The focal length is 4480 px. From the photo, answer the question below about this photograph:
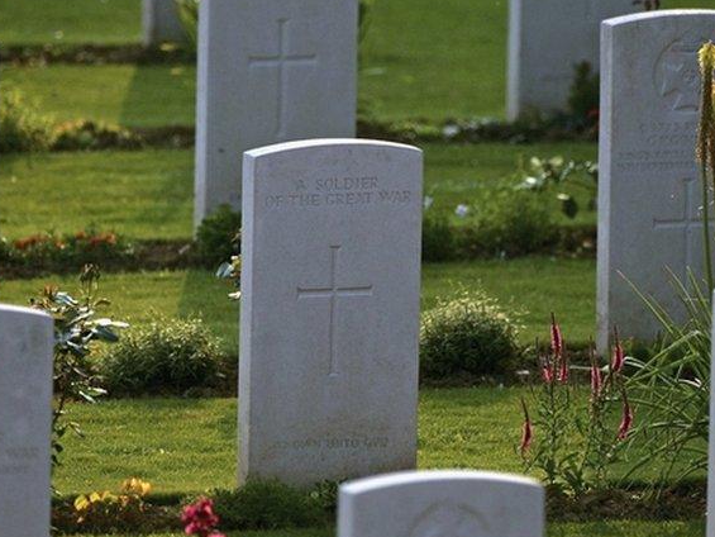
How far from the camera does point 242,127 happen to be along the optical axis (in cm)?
2639

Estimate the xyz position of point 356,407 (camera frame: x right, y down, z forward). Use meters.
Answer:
(-0.01, 0.55, 17.75)

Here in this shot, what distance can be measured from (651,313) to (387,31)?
59.0 ft

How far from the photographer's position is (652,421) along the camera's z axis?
1881 cm

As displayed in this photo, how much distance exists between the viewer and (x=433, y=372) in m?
21.3

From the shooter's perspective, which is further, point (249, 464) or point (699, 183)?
point (699, 183)

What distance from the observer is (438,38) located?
39191mm

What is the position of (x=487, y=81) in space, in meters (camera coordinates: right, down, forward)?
(1.05, -1.50, 36.06)

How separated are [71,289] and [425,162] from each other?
6871mm

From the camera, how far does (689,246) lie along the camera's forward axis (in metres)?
21.9

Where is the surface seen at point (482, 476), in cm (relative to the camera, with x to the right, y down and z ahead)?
(35, 59, 1260)

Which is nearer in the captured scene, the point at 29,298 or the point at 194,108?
the point at 29,298

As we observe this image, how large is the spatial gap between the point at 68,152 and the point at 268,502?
13.7 meters

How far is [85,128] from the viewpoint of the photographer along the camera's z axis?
103ft

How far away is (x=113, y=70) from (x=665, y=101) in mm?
15197

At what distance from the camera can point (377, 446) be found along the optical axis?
1784cm

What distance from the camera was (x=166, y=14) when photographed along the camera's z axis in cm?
3735

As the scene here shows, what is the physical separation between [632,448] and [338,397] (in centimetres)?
174

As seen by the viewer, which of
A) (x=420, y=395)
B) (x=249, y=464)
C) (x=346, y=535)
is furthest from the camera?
(x=420, y=395)

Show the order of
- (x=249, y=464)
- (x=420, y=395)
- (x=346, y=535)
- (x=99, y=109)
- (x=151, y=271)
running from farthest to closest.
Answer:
(x=99, y=109)
(x=151, y=271)
(x=420, y=395)
(x=249, y=464)
(x=346, y=535)

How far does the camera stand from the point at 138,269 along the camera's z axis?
25094mm

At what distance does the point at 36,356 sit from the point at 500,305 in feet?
30.9

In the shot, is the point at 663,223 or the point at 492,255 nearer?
the point at 663,223
